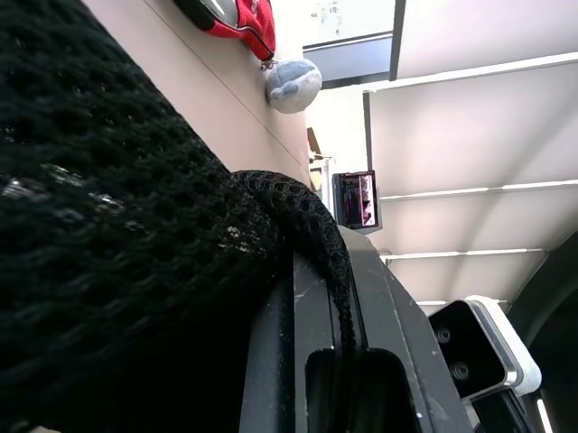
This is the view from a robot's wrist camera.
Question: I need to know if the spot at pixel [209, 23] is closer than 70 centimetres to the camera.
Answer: yes

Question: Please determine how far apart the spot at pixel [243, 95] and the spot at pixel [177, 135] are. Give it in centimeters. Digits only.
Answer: 36.3

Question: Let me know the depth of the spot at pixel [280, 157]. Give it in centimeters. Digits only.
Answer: 54.3

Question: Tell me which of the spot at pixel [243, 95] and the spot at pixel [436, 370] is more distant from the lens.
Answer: spot at pixel [243, 95]

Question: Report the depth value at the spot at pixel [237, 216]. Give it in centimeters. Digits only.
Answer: 6.6

